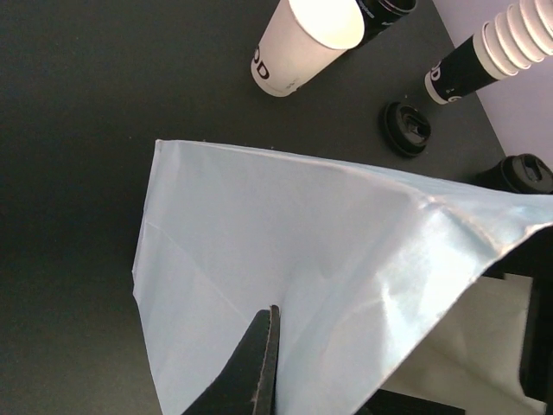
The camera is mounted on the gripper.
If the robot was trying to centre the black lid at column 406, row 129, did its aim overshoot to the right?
no

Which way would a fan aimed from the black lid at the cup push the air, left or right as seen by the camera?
left

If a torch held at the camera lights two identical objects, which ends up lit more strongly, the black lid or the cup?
the cup

